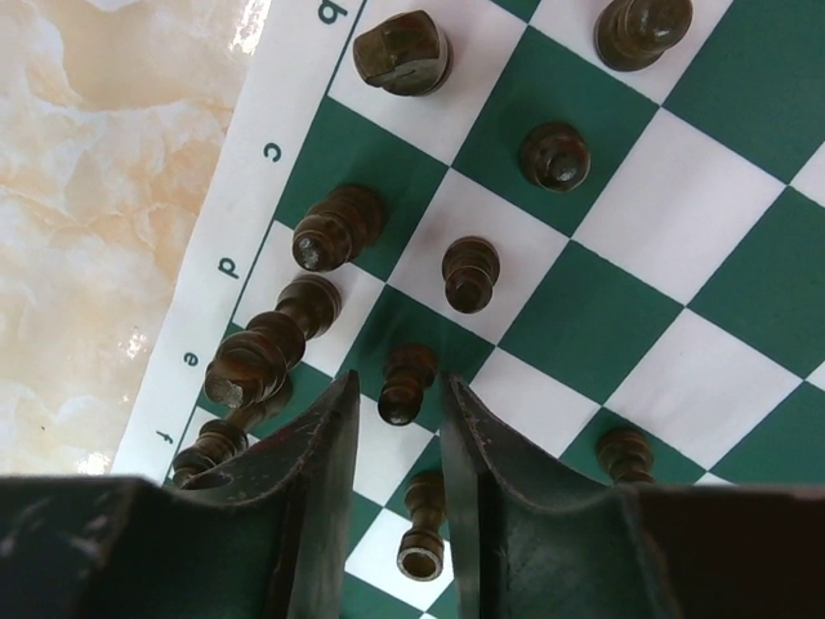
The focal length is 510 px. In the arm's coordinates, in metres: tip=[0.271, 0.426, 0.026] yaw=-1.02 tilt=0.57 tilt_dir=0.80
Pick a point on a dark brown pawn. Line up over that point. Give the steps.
Dark brown pawn: pixel (410, 366)
Going straight down, the gripper lands at: (399, 382)
Gap right in the image: about 0.004 m
Gap up in the image: about 0.008 m
Image right, in the arm's axes = (cos(yaw), sin(yaw)) = (cos(-1.02), sin(-1.02)) = (0.523, -0.852)
Image up, in the arm's axes = (-sin(yaw), cos(yaw)) = (0.852, 0.523)
Move = gap right * image right + gap up * image up = 0.004 * (0.523, -0.852) + 0.008 * (0.852, 0.523) = (0.009, 0.001) m
New position = tip + move = (0.271, 0.426) + (0.009, 0.001) = (0.280, 0.427) m
Distance to move = sqrt(0.009^2 + 0.001^2) = 0.009 m
Already lined up (within 0.02 m)? 0.009 < 0.02, so yes
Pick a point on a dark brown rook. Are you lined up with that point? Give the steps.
Dark brown rook: pixel (422, 544)
Going straight down, the gripper lands at: (399, 382)
Gap right in the image: about 0.010 m
Gap up in the image: about -0.041 m
Image right, in the arm's axes = (cos(yaw), sin(yaw)) = (cos(-1.02), sin(-1.02)) = (0.523, -0.852)
Image up, in the arm's axes = (-sin(yaw), cos(yaw)) = (0.852, 0.523)
Move = gap right * image right + gap up * image up = 0.010 * (0.523, -0.852) + (-0.041) * (0.852, 0.523) = (-0.030, -0.030) m
New position = tip + move = (0.271, 0.426) + (-0.030, -0.030) = (0.241, 0.396) m
Distance to move = sqrt((-0.030)^2 + (-0.030)^2) = 0.042 m
Lined up (within 0.02 m)? 0.042 >= 0.02, so no
